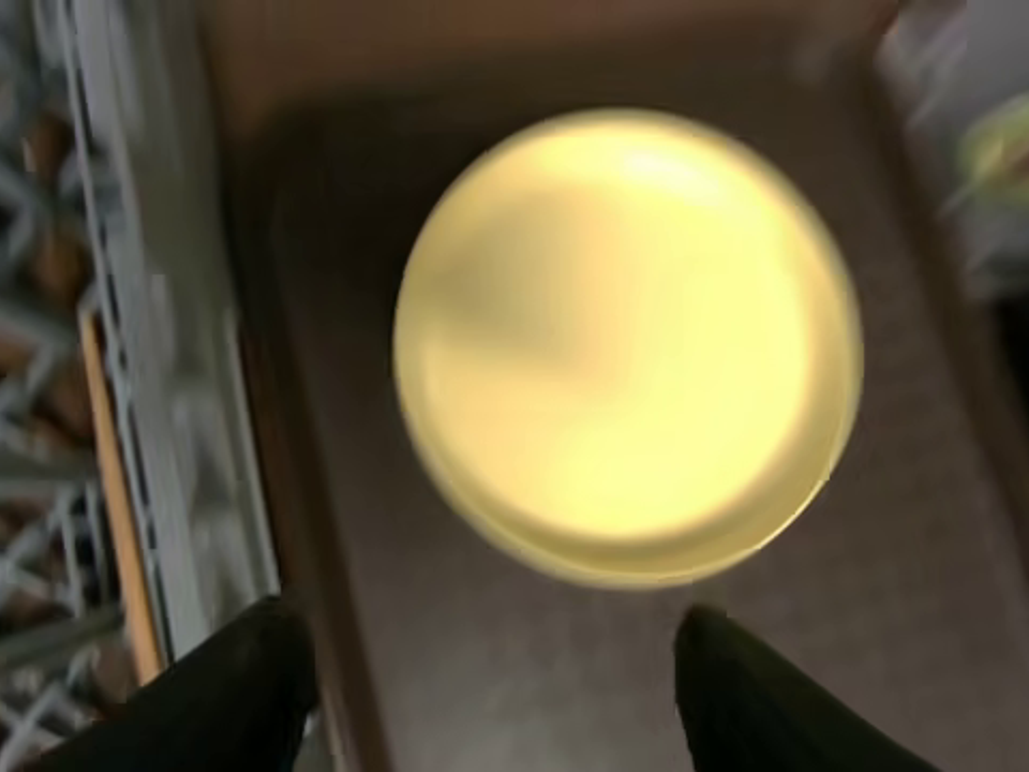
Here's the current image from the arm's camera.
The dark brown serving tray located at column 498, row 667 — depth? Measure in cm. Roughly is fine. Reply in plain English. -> The depth of the dark brown serving tray located at column 498, row 667 is 27 cm.
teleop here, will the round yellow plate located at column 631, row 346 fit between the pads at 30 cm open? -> yep
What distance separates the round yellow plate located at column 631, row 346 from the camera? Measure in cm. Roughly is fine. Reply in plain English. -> The z-distance from the camera to the round yellow plate located at column 631, row 346 is 30 cm.
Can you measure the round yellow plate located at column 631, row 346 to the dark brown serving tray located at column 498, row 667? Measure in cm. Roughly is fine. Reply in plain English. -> The round yellow plate located at column 631, row 346 and the dark brown serving tray located at column 498, row 667 sit about 14 cm from each other.
